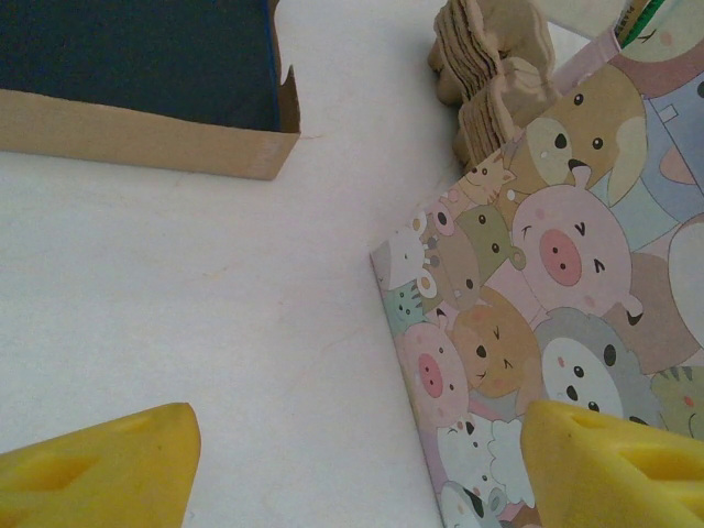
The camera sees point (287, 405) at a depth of 27.2 cm.
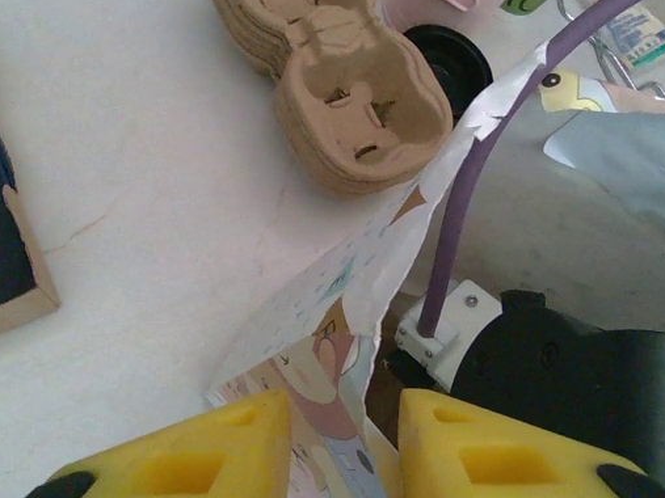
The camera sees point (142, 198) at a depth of 34.8 cm.
